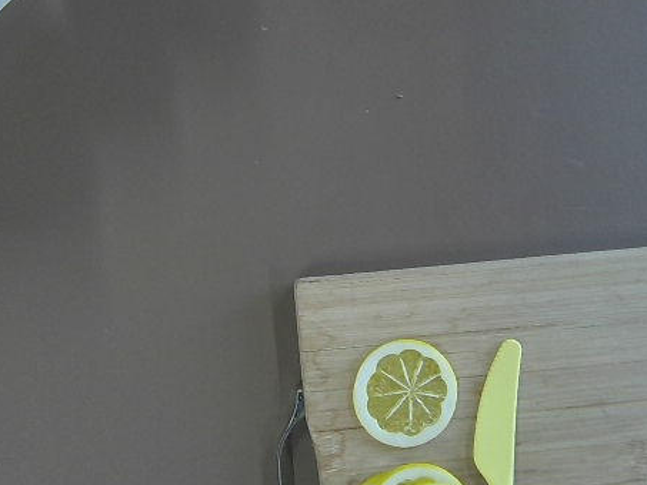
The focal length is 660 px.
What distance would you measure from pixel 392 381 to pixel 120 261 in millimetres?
169

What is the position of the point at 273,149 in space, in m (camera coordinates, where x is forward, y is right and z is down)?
(0.393, -0.030, -0.056)

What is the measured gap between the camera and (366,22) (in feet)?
1.313

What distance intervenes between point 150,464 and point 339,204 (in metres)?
0.185

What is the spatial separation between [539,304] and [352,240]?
0.113 m

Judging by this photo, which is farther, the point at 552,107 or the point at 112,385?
the point at 552,107

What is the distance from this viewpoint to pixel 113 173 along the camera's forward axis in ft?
1.257

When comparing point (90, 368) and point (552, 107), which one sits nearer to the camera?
point (90, 368)

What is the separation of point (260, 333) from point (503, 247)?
0.503ft

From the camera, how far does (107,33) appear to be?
1.264ft

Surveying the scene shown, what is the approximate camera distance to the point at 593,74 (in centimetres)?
41.3

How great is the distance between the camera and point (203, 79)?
1.279 ft

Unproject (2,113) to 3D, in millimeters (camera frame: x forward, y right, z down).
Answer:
(378, -188, -76)

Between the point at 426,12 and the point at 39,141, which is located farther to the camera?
the point at 426,12

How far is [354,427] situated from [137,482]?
0.420 ft

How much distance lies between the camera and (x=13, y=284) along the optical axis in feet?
1.233

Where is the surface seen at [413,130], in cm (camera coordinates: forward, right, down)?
(40.1, 5.4, -6.8)

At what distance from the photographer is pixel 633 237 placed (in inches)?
16.22

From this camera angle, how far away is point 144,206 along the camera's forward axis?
38.4 centimetres

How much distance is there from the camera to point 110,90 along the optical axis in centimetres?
38.4

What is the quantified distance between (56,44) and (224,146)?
4.59 inches
